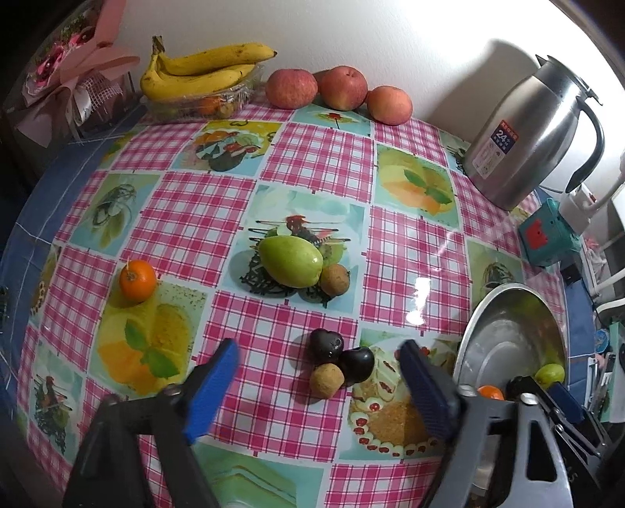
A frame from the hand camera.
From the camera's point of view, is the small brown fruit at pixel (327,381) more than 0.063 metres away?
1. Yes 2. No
1
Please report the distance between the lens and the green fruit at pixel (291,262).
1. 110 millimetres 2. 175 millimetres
2
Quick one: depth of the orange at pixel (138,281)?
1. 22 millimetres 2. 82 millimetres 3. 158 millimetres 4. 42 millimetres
3
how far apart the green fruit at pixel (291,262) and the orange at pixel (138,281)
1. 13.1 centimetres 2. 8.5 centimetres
1
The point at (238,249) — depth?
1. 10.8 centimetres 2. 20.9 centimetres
2
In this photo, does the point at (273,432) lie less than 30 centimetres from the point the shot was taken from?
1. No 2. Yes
2
